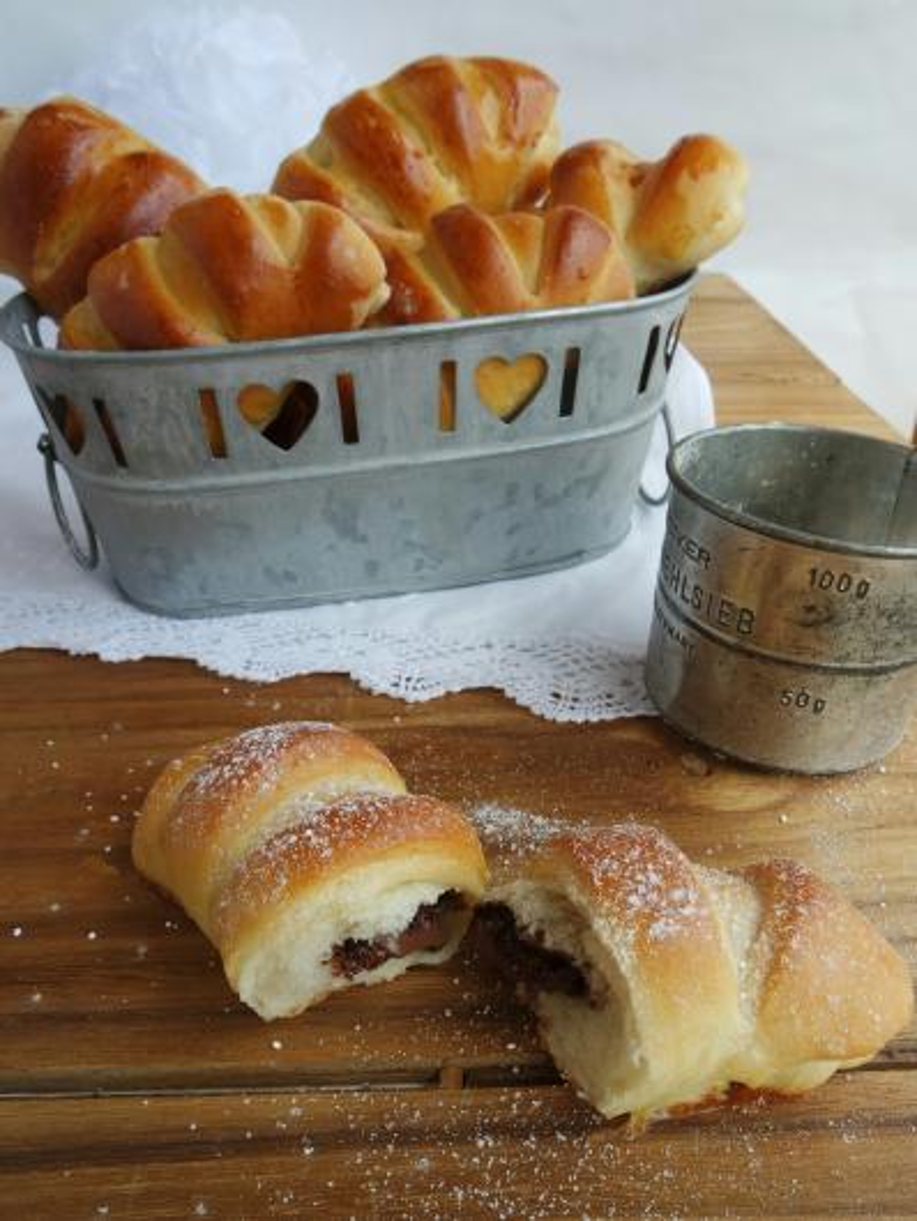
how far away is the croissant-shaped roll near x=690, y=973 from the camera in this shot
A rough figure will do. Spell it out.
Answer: thirty-one centimetres
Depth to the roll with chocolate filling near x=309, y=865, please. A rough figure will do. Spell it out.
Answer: thirty-two centimetres
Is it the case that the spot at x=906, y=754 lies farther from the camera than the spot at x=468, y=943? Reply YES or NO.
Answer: YES
